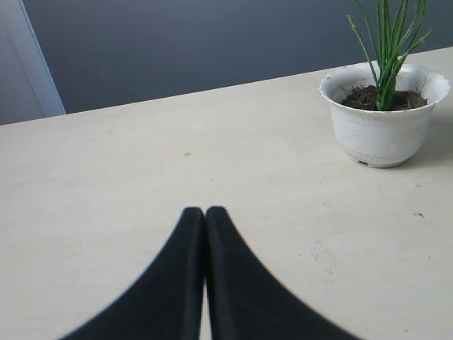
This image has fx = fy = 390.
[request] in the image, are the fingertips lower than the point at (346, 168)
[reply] Yes.
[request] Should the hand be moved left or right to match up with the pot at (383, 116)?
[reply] right
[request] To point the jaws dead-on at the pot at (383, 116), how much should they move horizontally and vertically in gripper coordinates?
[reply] Move 0.192 m right and 0.056 m down.
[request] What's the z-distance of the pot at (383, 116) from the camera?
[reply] 0.413 m or so.
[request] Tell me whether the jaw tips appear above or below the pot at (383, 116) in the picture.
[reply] The jaw tips appear below the pot at (383, 116) in the picture.
